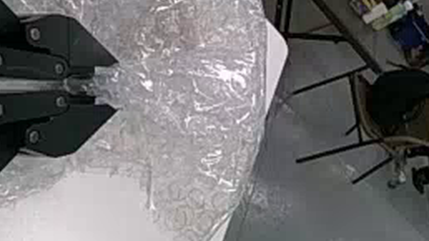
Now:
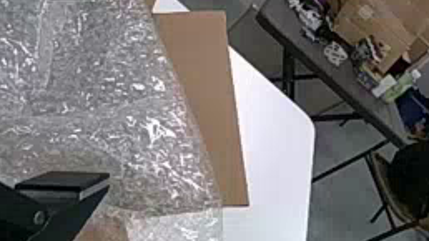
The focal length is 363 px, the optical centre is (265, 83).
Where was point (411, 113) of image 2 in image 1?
[409, 39]
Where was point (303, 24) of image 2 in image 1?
out of view
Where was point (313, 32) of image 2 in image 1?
out of view
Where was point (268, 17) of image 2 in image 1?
out of view
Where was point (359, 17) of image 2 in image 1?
out of view
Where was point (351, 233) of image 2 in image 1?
[325, 141]
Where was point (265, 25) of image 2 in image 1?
out of view
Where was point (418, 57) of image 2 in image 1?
out of view
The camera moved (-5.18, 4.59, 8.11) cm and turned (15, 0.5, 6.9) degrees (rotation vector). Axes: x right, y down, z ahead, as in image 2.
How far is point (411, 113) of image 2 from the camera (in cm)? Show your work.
In image 1: (409, 39)
Lens distortion: small
Without the rotation = (409, 39) rotated by (-15, -0.5, -6.9) degrees = (404, 118)
Parallax in x = 404 - 411 = -7 px, too small to triangulate
Depth by eye ≈ 428.9 cm
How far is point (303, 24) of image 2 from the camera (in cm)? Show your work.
In image 1: out of view, so can't triangulate
Depth by eye ≈ 149.0 cm
